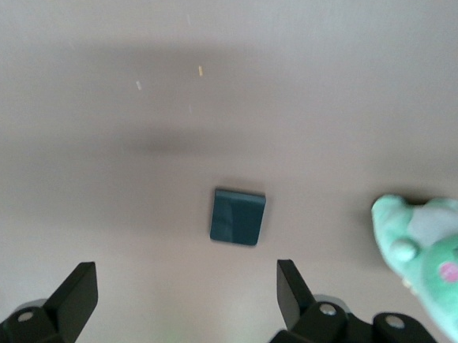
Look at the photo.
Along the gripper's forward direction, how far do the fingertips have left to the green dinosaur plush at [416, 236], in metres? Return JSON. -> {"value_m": 0.155}
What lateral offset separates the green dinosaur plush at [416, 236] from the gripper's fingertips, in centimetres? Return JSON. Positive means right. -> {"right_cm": 23.7}
